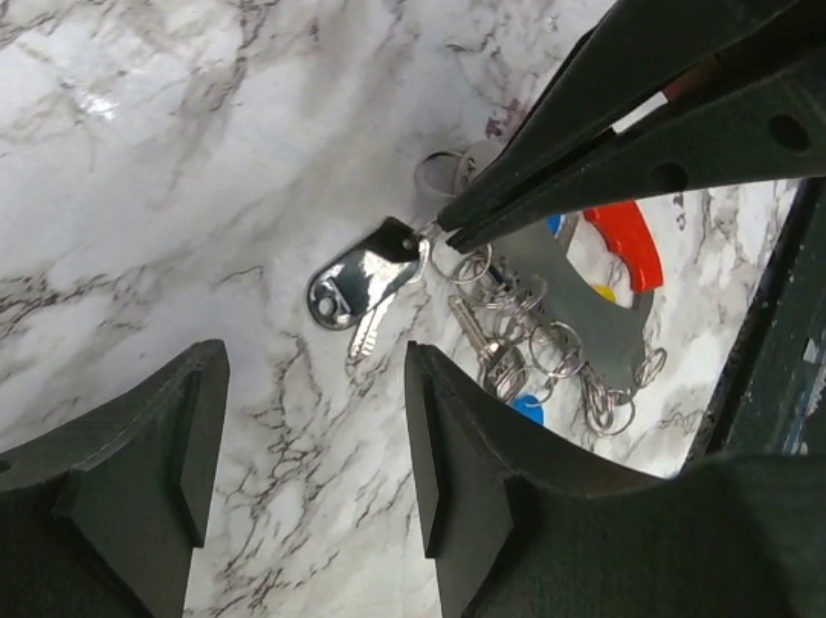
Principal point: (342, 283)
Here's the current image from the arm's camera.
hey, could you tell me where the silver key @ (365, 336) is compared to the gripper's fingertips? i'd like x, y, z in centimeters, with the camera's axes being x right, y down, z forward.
(1.5, 0.0, 6.4)

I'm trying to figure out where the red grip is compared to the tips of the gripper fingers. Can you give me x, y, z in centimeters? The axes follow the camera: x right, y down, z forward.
(13.9, -4.7, 13.3)

